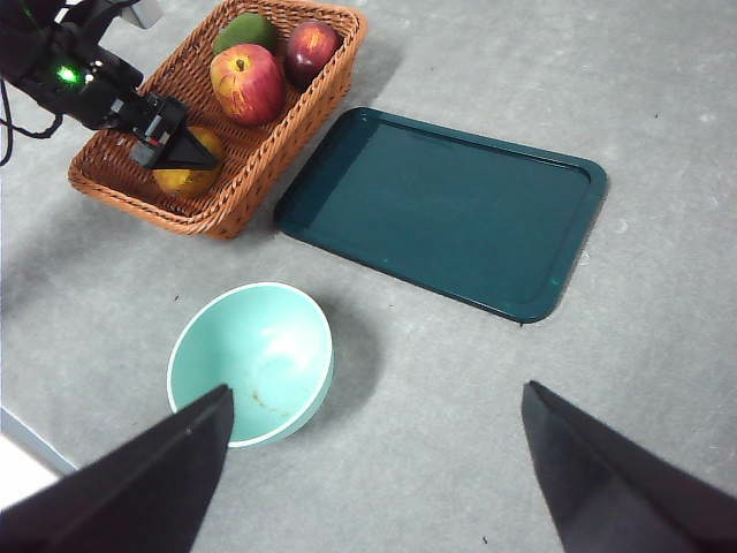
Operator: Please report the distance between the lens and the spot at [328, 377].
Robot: The spot at [328, 377] sits about 356 mm away.
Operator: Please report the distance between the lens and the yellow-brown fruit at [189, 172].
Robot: The yellow-brown fruit at [189, 172] sits about 485 mm away.
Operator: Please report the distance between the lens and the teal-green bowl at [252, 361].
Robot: The teal-green bowl at [252, 361] sits about 420 mm away.
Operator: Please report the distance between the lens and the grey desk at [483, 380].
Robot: The grey desk at [483, 380] sits about 378 mm away.
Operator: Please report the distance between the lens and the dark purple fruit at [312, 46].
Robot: The dark purple fruit at [312, 46] sits about 502 mm away.
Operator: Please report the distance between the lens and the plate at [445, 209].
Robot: The plate at [445, 209] sits about 456 mm away.
